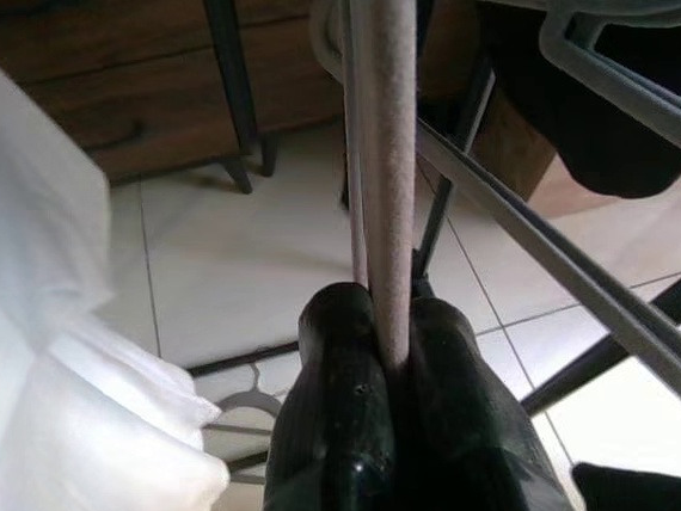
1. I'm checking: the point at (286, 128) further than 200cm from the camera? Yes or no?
No
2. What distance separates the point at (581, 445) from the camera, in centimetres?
75.0cm
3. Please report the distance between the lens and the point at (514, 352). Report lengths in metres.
0.827m
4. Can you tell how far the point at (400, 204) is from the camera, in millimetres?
62mm
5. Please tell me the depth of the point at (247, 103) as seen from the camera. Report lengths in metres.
0.772m
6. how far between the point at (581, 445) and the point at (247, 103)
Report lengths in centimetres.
74.9cm
